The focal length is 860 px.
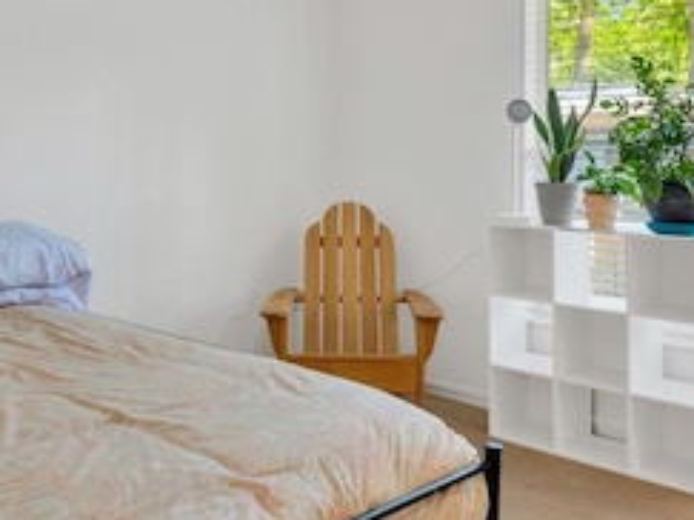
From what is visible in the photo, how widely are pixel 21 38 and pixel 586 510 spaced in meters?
2.85

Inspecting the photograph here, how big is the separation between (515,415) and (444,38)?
1844mm

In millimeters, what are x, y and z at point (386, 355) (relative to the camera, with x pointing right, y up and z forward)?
(162, -410, 3959)

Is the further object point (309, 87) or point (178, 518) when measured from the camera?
point (309, 87)

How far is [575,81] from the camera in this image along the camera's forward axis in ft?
12.9

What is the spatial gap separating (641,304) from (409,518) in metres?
2.02

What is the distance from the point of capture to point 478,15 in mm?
4157

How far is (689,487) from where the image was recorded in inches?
133

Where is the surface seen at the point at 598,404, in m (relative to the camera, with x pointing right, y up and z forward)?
(1.02, -0.57, 3.75)

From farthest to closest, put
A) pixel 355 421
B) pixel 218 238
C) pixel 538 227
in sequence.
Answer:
pixel 218 238
pixel 538 227
pixel 355 421

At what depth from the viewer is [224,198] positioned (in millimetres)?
4330

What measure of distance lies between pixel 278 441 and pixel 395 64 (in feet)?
10.4

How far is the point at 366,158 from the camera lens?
4730mm

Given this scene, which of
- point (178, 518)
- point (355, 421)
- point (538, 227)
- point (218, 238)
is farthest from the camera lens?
point (218, 238)

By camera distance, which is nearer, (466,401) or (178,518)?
(178,518)

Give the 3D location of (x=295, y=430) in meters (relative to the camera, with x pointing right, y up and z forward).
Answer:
(-0.11, -0.33, 1.78)

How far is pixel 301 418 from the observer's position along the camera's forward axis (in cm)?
185

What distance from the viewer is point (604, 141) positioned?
3.92 metres

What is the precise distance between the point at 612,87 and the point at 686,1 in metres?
0.47

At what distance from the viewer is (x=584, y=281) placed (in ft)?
12.5

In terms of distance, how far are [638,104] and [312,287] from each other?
1.70 m

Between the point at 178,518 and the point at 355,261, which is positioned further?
the point at 355,261

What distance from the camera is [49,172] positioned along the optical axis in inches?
142
